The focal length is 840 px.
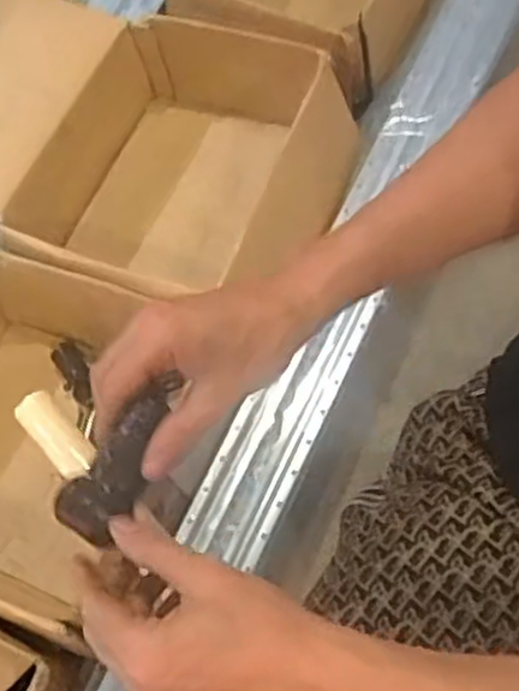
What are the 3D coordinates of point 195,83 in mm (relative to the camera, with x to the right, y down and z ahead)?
(-81, -329, 1067)

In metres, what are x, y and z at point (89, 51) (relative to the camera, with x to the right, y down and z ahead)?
(-0.202, -0.349, 1.008)

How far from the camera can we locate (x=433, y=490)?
0.516 metres

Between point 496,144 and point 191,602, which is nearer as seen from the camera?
point 191,602

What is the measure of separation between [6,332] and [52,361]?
0.266 ft

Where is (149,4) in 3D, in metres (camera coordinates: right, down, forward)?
(-0.140, -0.435, 1.084)

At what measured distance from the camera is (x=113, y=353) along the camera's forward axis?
1.495ft

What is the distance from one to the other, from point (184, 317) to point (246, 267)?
1.378 feet

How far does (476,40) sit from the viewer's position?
106.9cm

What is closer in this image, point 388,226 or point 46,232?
point 388,226

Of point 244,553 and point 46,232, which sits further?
point 46,232

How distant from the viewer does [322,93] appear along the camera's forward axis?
0.920m

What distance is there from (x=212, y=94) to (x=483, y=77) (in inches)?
13.20

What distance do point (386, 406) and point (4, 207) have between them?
507 millimetres

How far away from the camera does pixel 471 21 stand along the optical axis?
1.087 m

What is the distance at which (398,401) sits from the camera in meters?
1.041

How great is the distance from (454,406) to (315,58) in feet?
1.866

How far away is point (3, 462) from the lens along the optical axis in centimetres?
91.5

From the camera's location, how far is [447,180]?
465mm

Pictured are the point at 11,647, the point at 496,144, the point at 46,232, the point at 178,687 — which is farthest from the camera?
the point at 46,232

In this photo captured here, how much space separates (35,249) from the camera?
0.885 m

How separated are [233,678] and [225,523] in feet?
1.450

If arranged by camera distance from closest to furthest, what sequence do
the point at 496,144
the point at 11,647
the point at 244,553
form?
1. the point at 496,144
2. the point at 11,647
3. the point at 244,553
